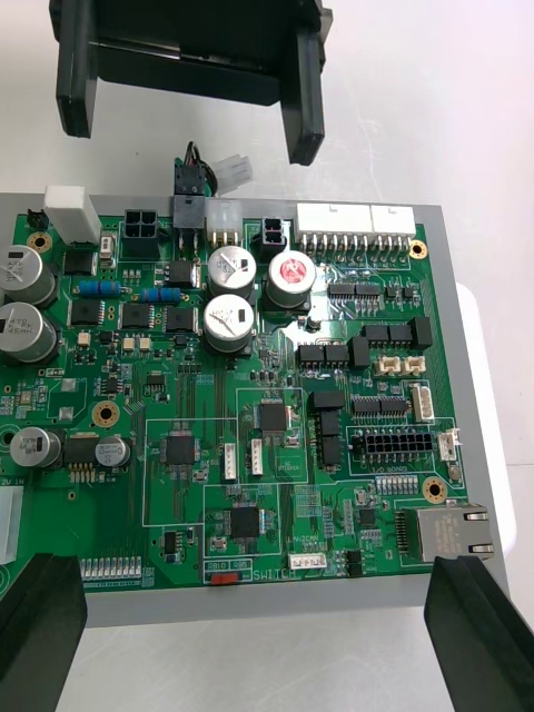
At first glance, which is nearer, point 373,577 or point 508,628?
point 508,628

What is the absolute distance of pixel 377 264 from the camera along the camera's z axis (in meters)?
0.18

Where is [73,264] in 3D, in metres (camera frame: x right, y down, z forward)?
(-0.072, -0.036, 0.168)

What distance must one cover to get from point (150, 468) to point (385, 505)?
0.274 feet

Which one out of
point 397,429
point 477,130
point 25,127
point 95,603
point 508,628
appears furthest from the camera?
point 477,130

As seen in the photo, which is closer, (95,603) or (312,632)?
(95,603)

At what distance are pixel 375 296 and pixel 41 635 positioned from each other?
0.497ft

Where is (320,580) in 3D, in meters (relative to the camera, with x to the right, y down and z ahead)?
(0.020, 0.075, 0.147)

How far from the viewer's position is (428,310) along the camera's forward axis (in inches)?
7.04

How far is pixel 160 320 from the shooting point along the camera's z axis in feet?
0.54

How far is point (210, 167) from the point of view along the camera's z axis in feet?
0.71

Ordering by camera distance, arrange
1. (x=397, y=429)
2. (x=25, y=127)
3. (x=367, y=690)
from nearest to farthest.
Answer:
(x=397, y=429) → (x=367, y=690) → (x=25, y=127)

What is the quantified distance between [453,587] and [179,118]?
411 millimetres

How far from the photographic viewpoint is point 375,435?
15.1 cm

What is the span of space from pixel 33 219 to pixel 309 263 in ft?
0.36

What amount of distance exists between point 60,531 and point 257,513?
65mm

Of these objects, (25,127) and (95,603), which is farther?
(25,127)

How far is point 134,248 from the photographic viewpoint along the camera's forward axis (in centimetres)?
16.7

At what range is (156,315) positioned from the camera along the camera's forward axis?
0.546ft

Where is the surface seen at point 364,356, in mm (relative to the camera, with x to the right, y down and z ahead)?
(38, 0, 162)

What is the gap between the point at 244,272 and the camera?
0.16 meters

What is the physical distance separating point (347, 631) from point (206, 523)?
0.20 metres

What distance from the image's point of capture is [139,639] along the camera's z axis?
27.2 centimetres
